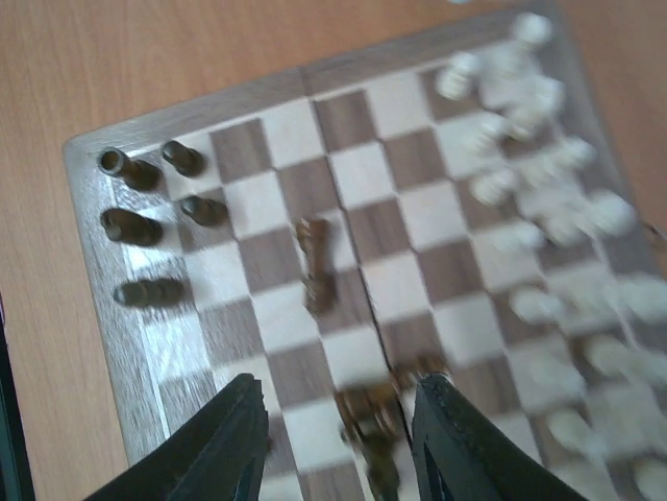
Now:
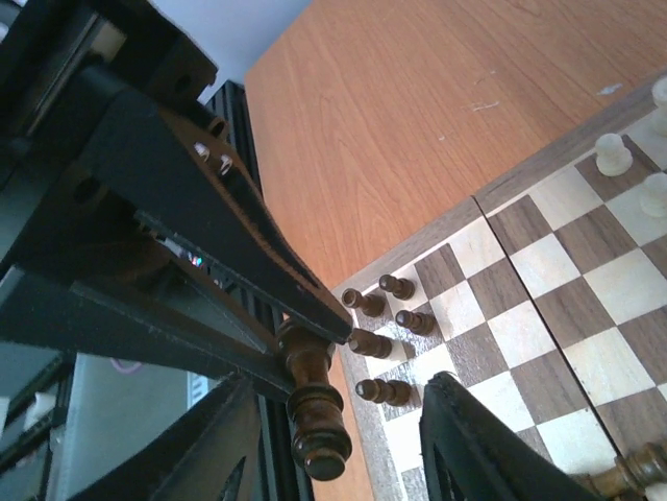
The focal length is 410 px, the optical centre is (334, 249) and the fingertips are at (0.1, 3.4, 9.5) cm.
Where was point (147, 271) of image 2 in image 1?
out of view
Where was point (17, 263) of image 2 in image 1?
out of view
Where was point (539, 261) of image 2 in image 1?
[358, 168]
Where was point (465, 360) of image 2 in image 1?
[257, 264]
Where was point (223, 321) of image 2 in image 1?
out of view
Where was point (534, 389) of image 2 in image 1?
[326, 303]
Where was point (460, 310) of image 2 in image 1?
[260, 205]
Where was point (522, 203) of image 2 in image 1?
[357, 97]
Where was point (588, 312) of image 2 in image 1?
[394, 234]
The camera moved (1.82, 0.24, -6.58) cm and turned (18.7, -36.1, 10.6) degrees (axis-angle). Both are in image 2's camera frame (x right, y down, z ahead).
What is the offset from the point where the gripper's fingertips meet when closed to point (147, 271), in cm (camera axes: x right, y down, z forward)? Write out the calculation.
Match in image 1: out of view, so can't triangulate
Estimated depth ≈ 12.6 cm
Right of the camera = (x - centre x) * depth / focal length = (147 - 334) * 12.6 / 410 = -5.7 cm
Down from the camera = (y - centre y) * depth / focal length = (271 - 249) * 12.6 / 410 = 0.7 cm
From the fingertips = (right, down, depth) - fingertips = (-5.7, 0.7, 12.6) - (0.1, 3.4, 9.5) = (-5.8, -2.7, 3.1) cm
Is that point where the fingertips would close? no
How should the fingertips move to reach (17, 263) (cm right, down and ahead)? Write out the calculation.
Match in image 1: out of view, so can't triangulate
Estimated depth ≈ 9.0 cm
Right of the camera = (x - centre x) * depth / focal length = (17 - 334) * 9.0 / 410 = -7.0 cm
Down from the camera = (y - centre y) * depth / focal length = (263 - 249) * 9.0 / 410 = 0.3 cm
From the fingertips = (right, down, depth) - fingertips = (-7.0, 0.3, 9.0) - (0.1, 3.4, 9.5) = (-7.1, -3.1, -0.5) cm
Is that point where the fingertips would close? no
